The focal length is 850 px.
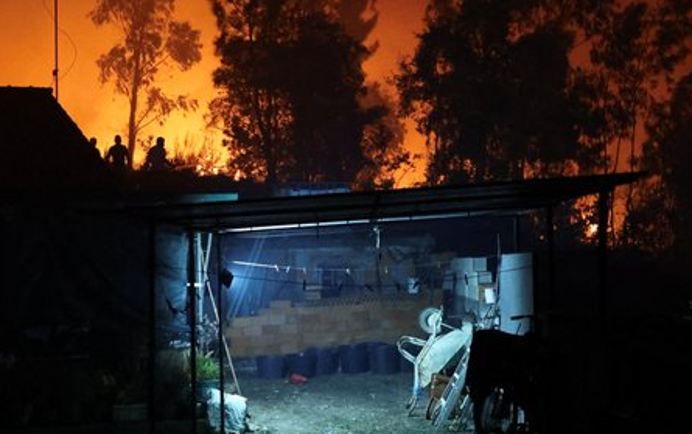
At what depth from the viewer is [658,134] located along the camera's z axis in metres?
32.8

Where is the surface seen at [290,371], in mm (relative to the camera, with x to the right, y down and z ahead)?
(-1149, 3129, 17315)

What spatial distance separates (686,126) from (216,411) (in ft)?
86.2

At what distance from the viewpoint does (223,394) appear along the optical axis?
36.6 feet

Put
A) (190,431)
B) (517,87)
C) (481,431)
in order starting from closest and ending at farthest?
(481,431), (190,431), (517,87)

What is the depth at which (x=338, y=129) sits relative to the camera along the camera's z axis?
32.0 meters

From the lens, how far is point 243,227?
10065 mm

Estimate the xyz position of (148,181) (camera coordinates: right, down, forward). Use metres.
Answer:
(-4.57, -0.82, 19.28)

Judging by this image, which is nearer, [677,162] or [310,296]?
[310,296]

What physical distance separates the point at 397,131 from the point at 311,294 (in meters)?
18.1

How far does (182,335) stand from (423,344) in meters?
4.14

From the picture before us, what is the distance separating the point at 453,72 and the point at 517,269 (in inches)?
666

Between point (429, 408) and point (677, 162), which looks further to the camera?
point (677, 162)

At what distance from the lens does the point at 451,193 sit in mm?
8492

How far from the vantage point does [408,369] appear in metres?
17.8

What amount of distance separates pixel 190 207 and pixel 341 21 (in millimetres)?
31156

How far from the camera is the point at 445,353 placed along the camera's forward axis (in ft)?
42.5

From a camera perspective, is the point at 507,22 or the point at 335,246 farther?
the point at 507,22

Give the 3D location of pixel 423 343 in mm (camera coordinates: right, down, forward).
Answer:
(1300, 2123, 14539)

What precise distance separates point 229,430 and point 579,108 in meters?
21.2

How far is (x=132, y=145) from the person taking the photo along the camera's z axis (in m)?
33.0

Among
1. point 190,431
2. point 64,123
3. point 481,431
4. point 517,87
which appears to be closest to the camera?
point 481,431

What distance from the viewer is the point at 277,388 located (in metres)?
15.8
